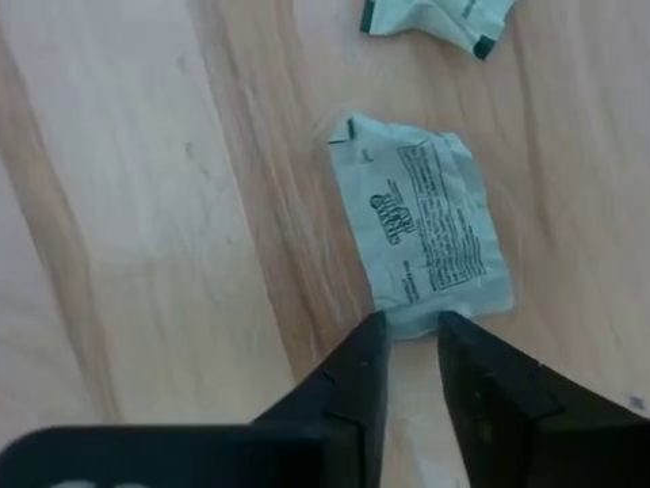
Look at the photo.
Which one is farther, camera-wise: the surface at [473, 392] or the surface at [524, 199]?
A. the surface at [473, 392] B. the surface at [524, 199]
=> B.
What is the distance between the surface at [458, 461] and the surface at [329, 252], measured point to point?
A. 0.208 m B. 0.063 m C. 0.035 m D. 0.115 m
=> B.
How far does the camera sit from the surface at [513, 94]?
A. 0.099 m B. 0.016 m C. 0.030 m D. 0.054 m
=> A.
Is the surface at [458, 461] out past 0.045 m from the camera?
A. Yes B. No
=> A.
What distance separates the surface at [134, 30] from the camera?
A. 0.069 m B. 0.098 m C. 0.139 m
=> B.
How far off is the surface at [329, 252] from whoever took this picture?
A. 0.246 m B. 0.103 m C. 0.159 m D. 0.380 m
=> B.
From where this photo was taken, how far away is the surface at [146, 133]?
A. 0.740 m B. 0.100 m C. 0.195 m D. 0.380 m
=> B.
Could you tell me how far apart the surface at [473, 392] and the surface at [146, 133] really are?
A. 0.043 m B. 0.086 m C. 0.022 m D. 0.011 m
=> B.
